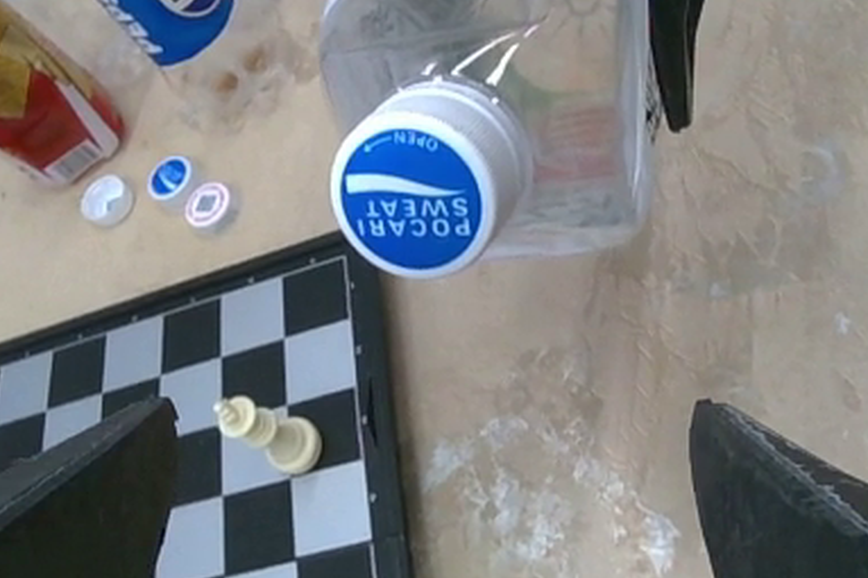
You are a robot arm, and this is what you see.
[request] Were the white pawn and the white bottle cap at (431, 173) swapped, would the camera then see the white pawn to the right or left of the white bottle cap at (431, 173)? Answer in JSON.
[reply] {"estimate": "right"}
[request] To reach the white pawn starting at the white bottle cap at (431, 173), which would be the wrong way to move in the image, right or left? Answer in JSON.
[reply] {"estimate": "right"}
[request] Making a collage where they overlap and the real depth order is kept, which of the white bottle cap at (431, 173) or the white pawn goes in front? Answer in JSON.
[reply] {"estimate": "the white bottle cap"}
